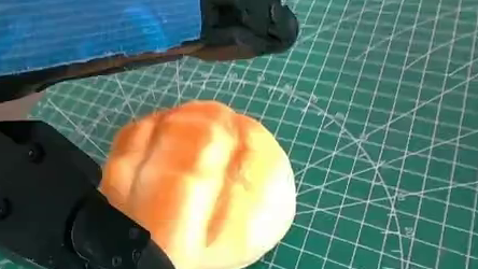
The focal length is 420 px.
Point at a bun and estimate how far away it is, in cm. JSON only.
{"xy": [201, 184], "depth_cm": 14.8}
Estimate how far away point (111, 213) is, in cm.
9.7
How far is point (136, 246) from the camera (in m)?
0.102
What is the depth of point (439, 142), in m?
0.184
